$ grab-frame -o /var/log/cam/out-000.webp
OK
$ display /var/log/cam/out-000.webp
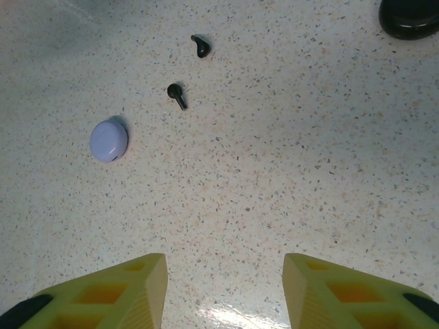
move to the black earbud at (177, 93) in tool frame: 4.8 centimetres to the left, 1.7 centimetres up, 22.0 centimetres forward
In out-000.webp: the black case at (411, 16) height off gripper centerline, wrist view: 8.5 centimetres up
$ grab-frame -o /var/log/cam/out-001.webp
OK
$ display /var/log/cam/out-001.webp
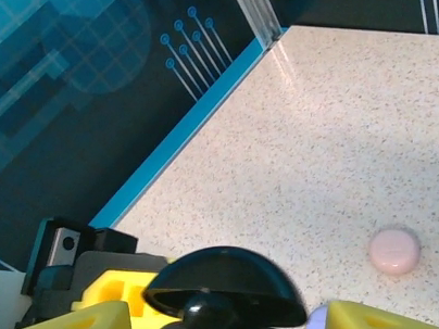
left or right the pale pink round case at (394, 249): right
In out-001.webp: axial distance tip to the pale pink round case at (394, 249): 28.1 centimetres
